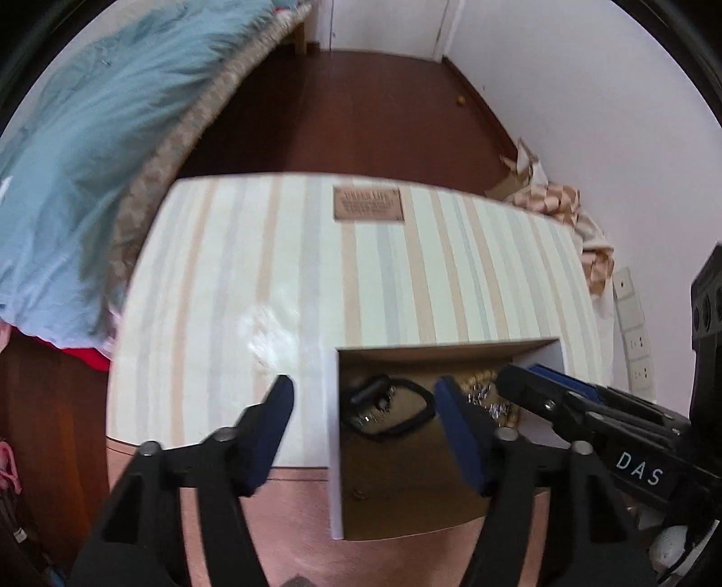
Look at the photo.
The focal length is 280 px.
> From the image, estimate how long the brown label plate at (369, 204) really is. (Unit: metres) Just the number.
0.075
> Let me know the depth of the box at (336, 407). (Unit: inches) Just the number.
5.8
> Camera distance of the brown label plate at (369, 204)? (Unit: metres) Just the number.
0.285
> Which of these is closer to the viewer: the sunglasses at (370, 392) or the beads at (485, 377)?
sunglasses
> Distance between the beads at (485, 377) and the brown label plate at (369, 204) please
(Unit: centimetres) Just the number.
21.0
